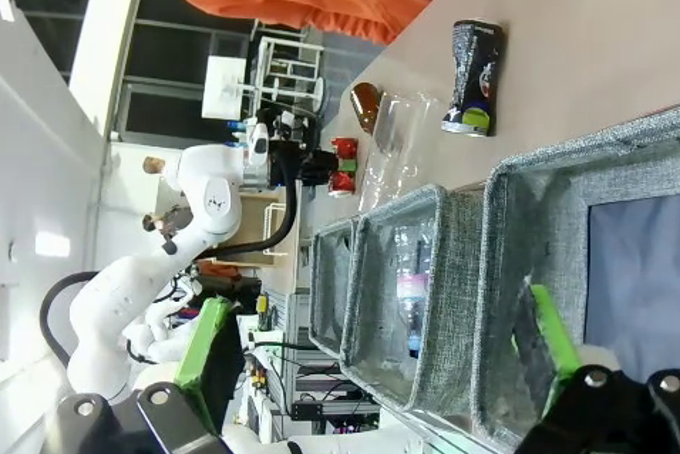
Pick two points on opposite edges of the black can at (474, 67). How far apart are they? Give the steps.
Physical span ≈ 12.7 cm
Opposite edges: (466, 135), (480, 20)
Span in the image = √((480 - 466)² + (135 - 20)²) = 116 px
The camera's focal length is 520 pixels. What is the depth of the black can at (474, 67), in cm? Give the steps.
Depth = focal length × physical span / span in the image = 520 × 12.7 / 116 = 56.9 cm
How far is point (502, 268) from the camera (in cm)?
40.1
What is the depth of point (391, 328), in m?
0.702
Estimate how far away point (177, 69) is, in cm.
554.7
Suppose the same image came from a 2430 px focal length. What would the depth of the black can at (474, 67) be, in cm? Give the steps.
Depth = focal length × physical span / span in the image = 2430 × 12.7 / 116 = 266.0 cm
